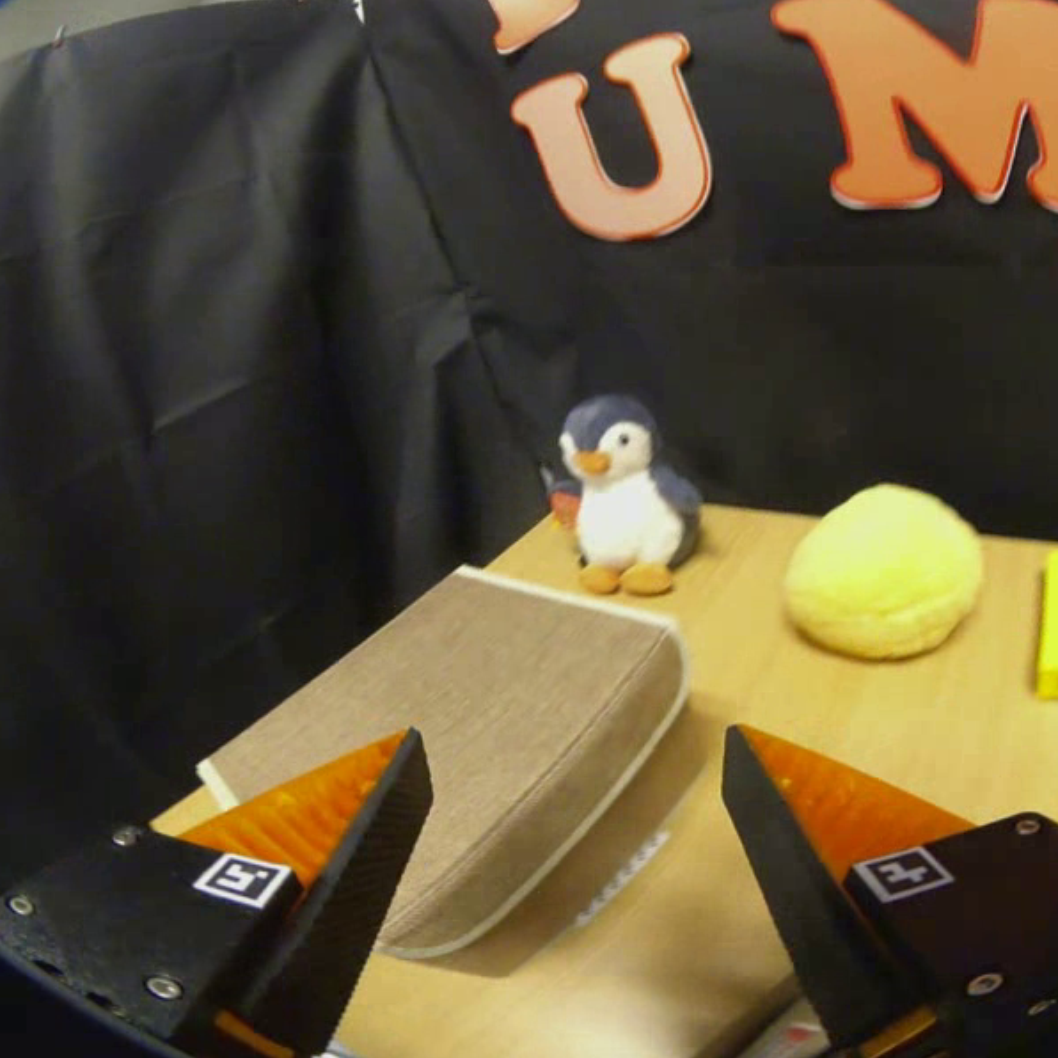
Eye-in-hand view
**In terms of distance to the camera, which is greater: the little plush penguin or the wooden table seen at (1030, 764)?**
little plush penguin

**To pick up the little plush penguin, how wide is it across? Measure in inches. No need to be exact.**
5

